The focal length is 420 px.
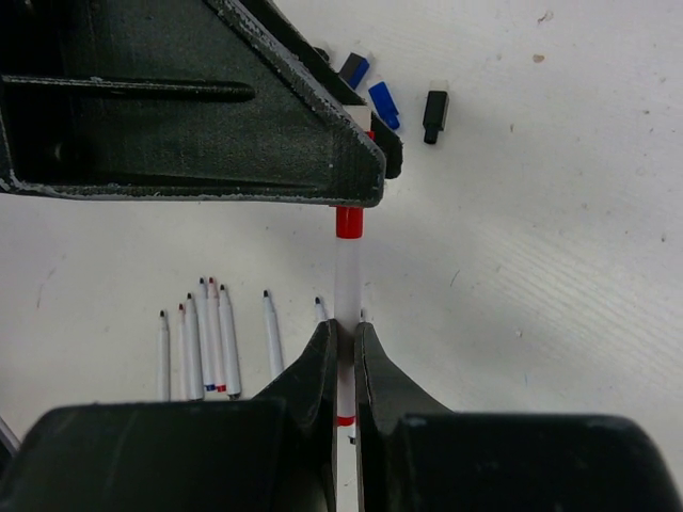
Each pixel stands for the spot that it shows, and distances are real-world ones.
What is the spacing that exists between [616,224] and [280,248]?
220mm

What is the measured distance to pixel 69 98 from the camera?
3.71 inches

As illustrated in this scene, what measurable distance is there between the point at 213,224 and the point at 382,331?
16.4 centimetres

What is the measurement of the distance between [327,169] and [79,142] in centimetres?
5.8

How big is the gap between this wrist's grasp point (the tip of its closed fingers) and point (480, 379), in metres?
0.146

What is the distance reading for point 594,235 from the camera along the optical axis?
243 millimetres

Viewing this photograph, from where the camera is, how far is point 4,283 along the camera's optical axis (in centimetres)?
43.0

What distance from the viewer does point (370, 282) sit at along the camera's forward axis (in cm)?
28.9

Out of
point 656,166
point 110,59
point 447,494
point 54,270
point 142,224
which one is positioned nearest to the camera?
point 447,494

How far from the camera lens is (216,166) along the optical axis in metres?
0.096

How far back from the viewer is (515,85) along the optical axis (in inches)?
10.53

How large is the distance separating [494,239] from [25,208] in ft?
1.514

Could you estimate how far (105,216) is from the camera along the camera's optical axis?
38.7 centimetres

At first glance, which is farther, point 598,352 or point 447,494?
point 598,352

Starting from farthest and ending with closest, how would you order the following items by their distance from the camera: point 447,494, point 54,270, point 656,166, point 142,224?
1. point 54,270
2. point 142,224
3. point 656,166
4. point 447,494

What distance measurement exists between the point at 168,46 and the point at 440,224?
21.2 cm

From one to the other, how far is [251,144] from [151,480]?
76 millimetres

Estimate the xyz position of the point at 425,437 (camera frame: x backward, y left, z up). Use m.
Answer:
(-0.033, -0.006, -0.014)

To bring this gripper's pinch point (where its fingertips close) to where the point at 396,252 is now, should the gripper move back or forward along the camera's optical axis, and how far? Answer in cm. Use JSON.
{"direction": "forward", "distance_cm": 13.5}

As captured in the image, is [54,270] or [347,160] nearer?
[347,160]

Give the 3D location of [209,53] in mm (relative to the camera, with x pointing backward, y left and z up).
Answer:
(-88, 30, 44)

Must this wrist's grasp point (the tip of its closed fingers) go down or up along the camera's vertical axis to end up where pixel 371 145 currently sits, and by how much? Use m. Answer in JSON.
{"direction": "up", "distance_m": 0.044}

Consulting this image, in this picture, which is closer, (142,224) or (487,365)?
(487,365)

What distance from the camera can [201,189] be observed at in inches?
3.69

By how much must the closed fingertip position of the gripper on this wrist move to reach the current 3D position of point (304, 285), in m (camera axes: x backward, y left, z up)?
(-0.157, 0.032, 0.001)

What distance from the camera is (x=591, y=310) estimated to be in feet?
0.787

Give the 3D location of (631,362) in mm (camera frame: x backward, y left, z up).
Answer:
(-231, -156, -55)
